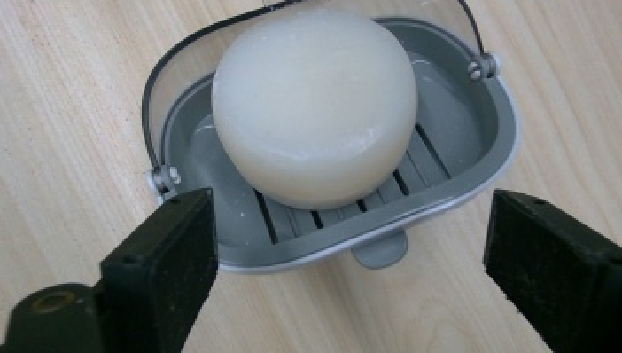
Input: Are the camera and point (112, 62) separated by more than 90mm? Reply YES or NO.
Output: YES
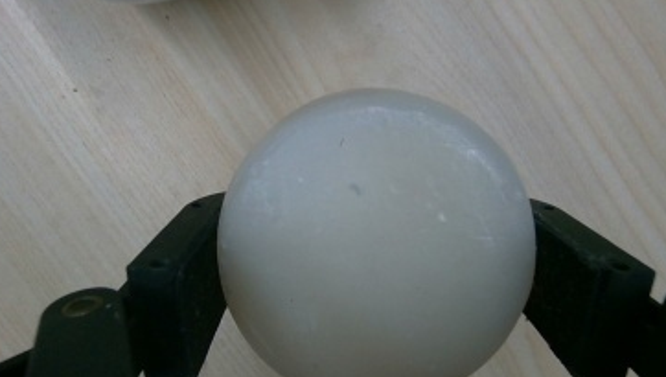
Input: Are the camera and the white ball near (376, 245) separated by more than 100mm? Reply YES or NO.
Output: NO
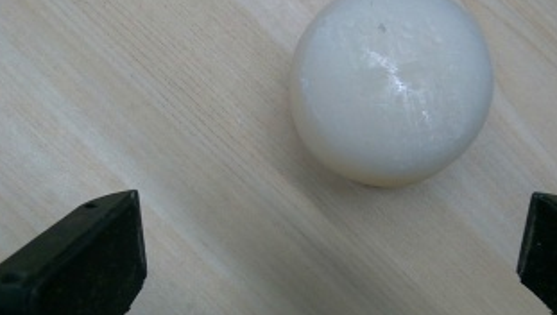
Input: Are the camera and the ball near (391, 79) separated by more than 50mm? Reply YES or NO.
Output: YES
